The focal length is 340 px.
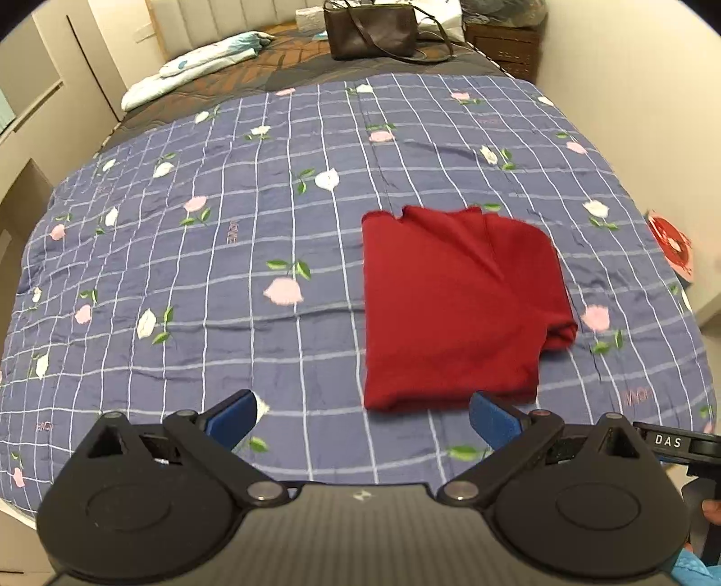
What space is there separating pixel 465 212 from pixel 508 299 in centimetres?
14.0

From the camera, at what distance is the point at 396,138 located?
0.577 m

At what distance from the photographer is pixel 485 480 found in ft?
0.204

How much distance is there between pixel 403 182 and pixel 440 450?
421 mm

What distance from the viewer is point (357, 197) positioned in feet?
1.721

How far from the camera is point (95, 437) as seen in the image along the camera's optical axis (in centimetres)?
6.6

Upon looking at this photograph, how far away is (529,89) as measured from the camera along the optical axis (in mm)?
680

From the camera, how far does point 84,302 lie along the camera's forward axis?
48.6 cm

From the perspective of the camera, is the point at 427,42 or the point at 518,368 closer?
the point at 518,368

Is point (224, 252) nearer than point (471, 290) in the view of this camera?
No

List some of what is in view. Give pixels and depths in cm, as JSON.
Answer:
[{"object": "red garment", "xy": [455, 307], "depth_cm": 36.5}, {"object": "pale pillow", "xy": [198, 67], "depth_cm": 98.1}, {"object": "blue flowered quilt", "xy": [203, 280], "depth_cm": 47.3}, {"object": "dark handbag", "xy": [371, 29], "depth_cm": 80.3}]

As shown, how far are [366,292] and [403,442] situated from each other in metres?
0.176

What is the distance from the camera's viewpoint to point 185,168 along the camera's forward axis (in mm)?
613

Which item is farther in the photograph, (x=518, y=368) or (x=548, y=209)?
(x=548, y=209)

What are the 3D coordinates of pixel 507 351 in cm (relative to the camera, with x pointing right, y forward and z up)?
(15.5, 33.8, -4.3)

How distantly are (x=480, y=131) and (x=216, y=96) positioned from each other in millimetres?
862

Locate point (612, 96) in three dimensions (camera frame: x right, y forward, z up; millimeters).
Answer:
(1177, 996, 1022)

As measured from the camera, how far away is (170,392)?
392 mm
